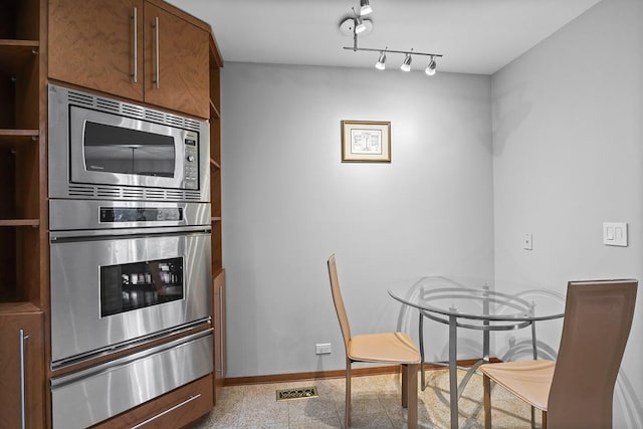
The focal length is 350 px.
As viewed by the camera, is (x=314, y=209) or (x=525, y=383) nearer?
(x=525, y=383)

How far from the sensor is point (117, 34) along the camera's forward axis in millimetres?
1744

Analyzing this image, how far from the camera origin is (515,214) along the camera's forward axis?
9.18 feet

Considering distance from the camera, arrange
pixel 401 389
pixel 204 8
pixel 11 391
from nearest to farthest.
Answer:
1. pixel 11 391
2. pixel 204 8
3. pixel 401 389

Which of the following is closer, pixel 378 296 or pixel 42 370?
pixel 42 370

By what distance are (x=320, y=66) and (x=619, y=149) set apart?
2071 millimetres

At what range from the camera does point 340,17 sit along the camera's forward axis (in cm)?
215

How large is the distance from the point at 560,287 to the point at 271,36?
2604 mm

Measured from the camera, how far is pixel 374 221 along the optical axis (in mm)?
2902

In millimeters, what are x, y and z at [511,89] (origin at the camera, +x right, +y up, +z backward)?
(1529, 1001, -2789)

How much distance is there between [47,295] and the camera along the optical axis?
1.52m

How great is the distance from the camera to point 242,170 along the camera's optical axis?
108 inches

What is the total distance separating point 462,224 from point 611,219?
112 centimetres

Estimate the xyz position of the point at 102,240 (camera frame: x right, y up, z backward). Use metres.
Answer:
(-1.06, -0.13, -1.68)

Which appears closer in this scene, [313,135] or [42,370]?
[42,370]

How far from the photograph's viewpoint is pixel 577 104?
2195 millimetres

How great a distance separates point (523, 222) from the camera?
8.89 feet

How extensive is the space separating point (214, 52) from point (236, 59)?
29 cm

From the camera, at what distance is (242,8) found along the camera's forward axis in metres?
2.05

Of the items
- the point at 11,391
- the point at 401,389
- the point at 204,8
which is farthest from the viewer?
the point at 401,389

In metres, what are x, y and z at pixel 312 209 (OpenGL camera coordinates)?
(-0.07, 0.04, -2.82)

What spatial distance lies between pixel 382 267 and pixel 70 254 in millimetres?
2133

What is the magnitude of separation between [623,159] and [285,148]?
2.15m
